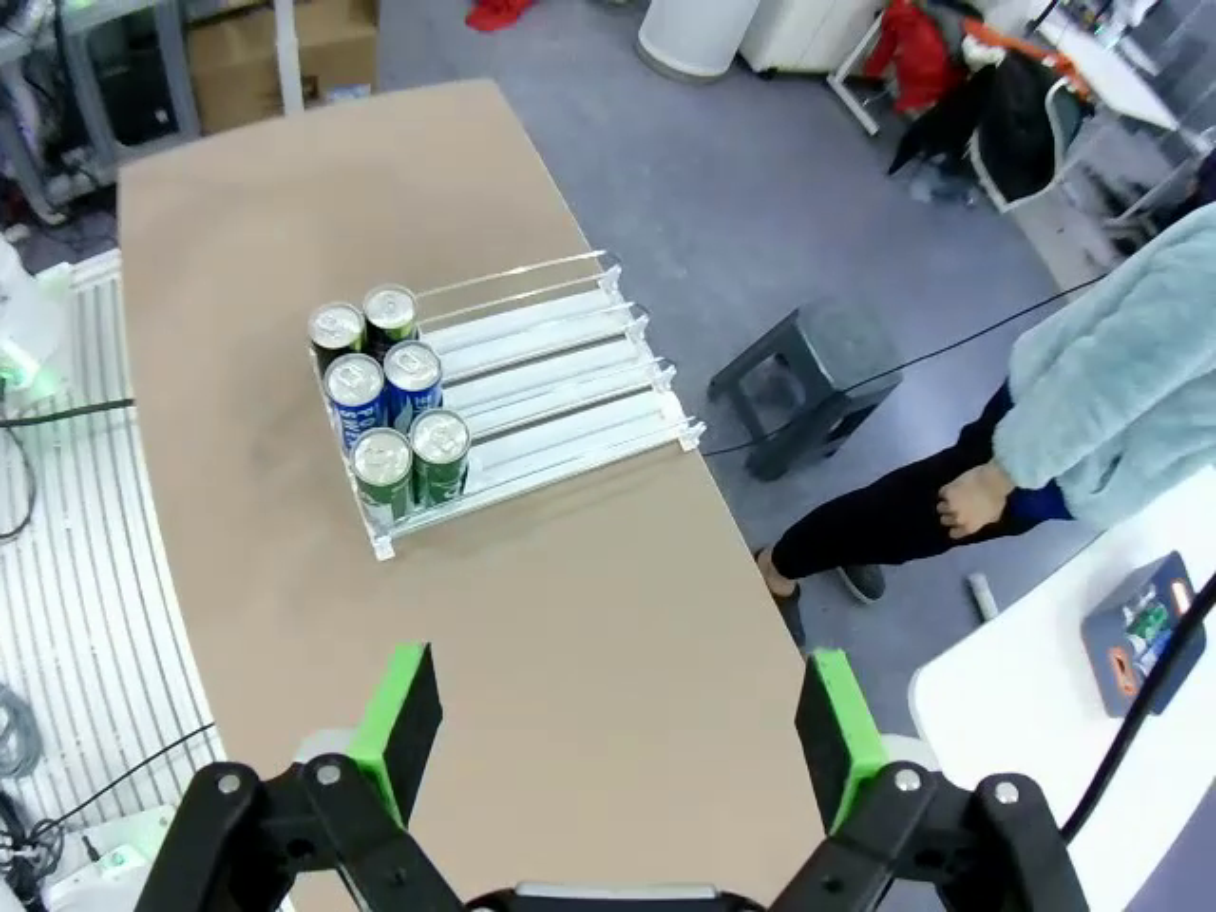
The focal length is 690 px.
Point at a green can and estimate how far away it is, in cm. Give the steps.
Pixel: (441, 437)
Endpoints: (415, 457), (468, 457)
Span in the image = 468 − 415 = 53 px
Real span ≈ 4.5 cm
Distance from the camera = focal length × real span ÷ span in the image = 690 × 4.5 ÷ 53 = 58.6 cm
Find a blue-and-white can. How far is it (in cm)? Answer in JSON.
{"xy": [352, 379], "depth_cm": 56.9}
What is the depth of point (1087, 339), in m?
0.68
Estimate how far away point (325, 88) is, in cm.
176.3
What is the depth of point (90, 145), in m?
1.44
